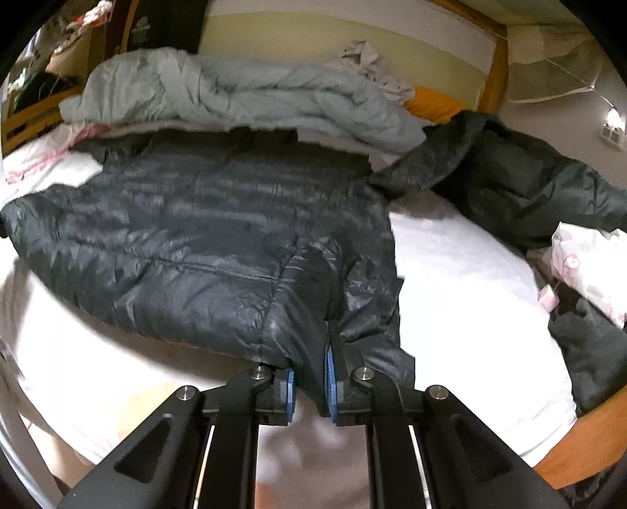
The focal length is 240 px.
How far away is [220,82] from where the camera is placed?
0.638m

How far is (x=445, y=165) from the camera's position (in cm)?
28.3

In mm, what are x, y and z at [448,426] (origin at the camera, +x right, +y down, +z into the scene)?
(39, 47, 49)

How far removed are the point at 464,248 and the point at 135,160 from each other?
24.27 inches

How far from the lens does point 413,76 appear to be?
798mm

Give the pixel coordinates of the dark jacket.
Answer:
(188, 227)

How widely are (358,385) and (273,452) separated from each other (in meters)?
0.092

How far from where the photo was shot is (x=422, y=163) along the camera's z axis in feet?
0.993

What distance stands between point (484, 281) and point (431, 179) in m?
0.160

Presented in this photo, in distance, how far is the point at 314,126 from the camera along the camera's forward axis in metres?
0.700

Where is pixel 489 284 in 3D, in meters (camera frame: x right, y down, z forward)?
(0.239, 0.028, 0.263)

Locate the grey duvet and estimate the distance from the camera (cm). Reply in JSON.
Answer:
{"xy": [243, 90], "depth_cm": 64.6}

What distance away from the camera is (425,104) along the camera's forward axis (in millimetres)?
742

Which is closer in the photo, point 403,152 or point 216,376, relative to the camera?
point 216,376

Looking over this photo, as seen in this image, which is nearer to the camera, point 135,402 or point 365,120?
point 135,402

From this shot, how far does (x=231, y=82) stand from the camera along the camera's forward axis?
2.079 ft

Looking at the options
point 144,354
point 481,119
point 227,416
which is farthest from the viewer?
point 481,119

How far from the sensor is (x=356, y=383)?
74 millimetres

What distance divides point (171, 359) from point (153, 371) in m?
0.018
